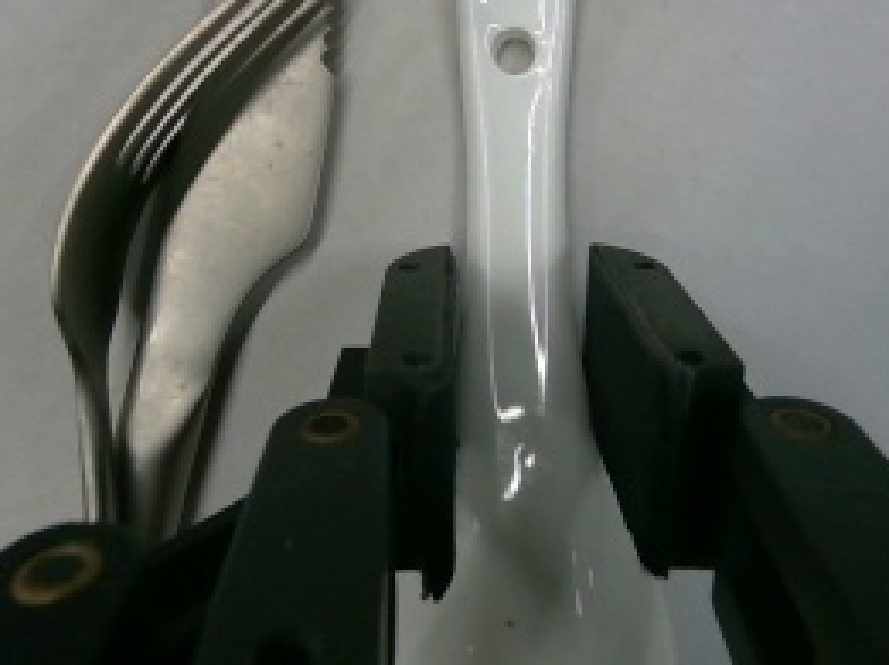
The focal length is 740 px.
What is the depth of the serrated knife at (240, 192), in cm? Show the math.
True span ≈ 1.9 cm
Edge pixels: (178, 178), (311, 209)
Span in pixels = √((311 − 178)² + (209 − 178)²) = 137 px
Distance from the camera = focal length × true span / span in pixels = 740 × 1.9 / 137 = 10.3 cm
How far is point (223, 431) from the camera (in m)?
0.11
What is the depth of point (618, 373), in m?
0.08
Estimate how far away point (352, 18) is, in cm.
11.4
